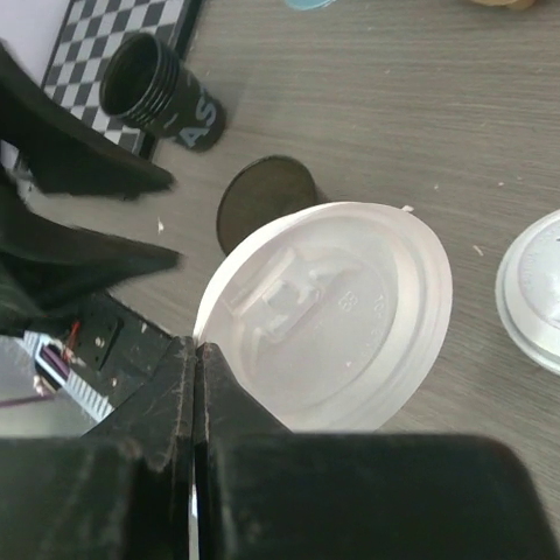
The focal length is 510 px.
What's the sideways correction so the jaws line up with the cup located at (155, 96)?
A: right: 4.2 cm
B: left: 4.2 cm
B
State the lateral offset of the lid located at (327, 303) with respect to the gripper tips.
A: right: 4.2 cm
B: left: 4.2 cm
A
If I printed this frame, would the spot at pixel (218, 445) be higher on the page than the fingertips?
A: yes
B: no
B
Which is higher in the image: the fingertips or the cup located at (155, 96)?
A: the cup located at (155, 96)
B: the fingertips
A
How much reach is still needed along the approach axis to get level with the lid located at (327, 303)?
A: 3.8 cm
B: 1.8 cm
B
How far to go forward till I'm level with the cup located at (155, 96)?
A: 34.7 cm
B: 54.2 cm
A
